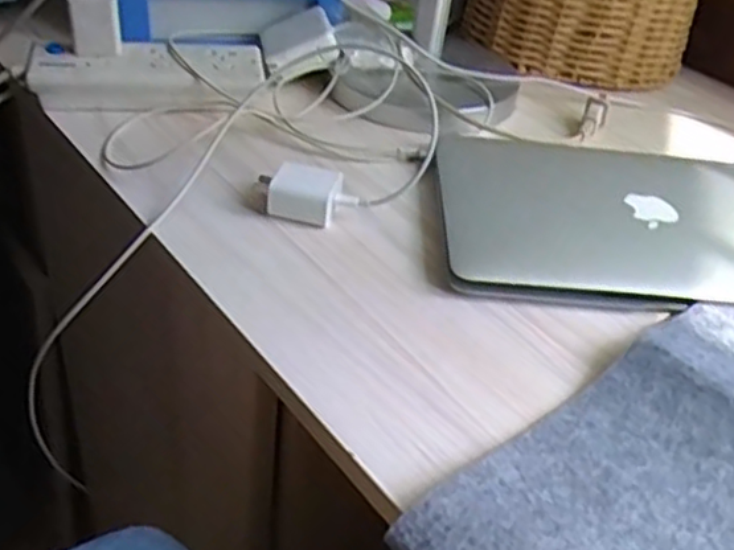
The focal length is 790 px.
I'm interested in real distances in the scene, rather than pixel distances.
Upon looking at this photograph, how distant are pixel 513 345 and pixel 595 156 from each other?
0.244 m

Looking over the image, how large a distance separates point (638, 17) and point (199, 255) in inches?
19.19

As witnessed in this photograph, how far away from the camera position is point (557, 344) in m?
0.471

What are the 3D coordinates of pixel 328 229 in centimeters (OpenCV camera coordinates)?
(-2.7, -3.2, 55.0)

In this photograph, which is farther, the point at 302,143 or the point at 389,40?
the point at 389,40

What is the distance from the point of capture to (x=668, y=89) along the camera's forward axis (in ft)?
2.623

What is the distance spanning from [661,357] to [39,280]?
75.1 centimetres

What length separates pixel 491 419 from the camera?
1.371 feet

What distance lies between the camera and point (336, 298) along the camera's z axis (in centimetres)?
49.2

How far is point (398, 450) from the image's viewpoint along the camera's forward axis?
39.7cm

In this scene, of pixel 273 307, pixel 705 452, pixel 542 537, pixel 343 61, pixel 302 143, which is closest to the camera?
pixel 542 537

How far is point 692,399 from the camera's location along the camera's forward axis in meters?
0.424

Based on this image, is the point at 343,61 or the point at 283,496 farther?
the point at 343,61

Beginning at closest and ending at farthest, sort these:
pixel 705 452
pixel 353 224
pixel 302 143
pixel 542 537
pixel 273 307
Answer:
pixel 542 537
pixel 705 452
pixel 273 307
pixel 353 224
pixel 302 143

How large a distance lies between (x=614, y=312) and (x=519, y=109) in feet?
0.953

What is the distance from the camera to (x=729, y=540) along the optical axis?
368 millimetres

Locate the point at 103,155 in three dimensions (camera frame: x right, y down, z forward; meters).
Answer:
(-0.203, -0.092, 0.603)

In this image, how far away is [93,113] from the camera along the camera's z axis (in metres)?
0.656

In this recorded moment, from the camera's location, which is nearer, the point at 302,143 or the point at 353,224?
the point at 353,224

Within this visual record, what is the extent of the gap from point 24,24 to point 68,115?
0.451 feet

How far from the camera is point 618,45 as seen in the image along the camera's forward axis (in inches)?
30.21

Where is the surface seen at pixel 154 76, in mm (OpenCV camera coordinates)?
(-177, -166, 652)

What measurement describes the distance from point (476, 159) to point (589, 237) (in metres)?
0.119
